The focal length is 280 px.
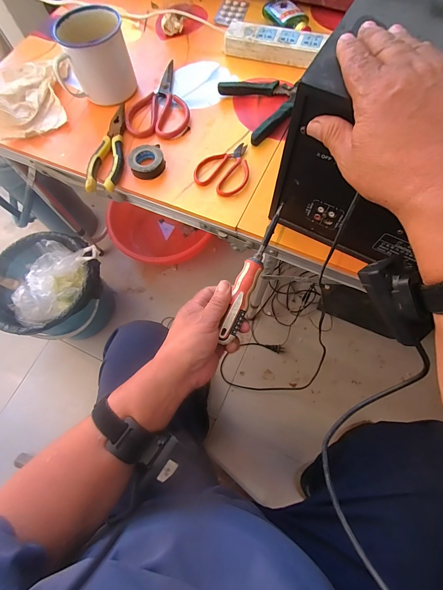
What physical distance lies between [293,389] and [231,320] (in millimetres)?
573

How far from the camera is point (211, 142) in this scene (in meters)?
0.46

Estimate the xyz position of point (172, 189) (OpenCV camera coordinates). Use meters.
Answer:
(-0.075, -0.164, 0.432)

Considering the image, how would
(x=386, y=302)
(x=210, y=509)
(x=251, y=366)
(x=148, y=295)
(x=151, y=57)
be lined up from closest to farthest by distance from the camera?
(x=386, y=302), (x=210, y=509), (x=151, y=57), (x=251, y=366), (x=148, y=295)

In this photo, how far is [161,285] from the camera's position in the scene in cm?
97.4

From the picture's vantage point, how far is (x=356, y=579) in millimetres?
325

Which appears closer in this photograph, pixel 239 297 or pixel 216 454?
pixel 239 297

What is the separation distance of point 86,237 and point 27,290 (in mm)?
264

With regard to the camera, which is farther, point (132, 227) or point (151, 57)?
point (132, 227)

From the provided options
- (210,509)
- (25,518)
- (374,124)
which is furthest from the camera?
(210,509)

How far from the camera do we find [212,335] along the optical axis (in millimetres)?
318

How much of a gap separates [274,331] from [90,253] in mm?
578

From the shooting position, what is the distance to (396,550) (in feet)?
1.04

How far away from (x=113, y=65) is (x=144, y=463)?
23.25 inches

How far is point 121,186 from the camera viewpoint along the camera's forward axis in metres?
0.43

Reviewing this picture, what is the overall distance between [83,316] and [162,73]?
597 millimetres

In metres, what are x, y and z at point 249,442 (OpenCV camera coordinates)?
(0.077, 0.411, 0.774)

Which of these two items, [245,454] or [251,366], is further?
[251,366]

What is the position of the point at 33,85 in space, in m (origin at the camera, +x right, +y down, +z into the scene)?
(-0.335, -0.373, 0.495)

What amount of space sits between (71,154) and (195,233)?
0.58 metres

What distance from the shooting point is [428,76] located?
0.18 m

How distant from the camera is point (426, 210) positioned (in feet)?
0.57

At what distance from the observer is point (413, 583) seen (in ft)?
0.96
